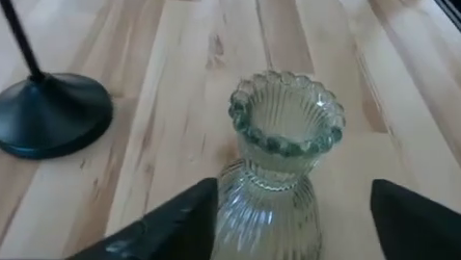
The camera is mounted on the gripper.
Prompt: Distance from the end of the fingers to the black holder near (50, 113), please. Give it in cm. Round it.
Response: about 16 cm

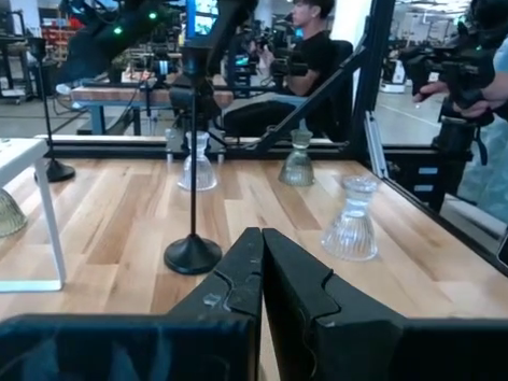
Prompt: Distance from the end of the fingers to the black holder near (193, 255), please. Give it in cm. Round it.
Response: about 30 cm

